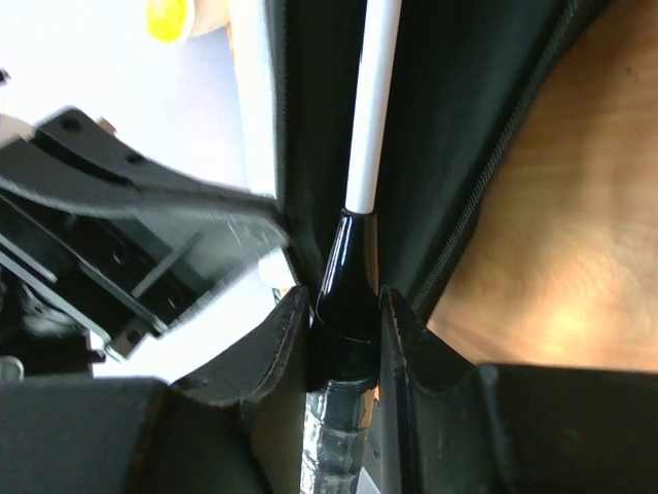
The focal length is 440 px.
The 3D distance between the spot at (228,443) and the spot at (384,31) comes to 88 mm.
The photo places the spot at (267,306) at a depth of 886 mm.
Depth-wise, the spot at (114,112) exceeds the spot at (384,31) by 662 mm.
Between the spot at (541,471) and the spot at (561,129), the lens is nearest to the spot at (541,471).
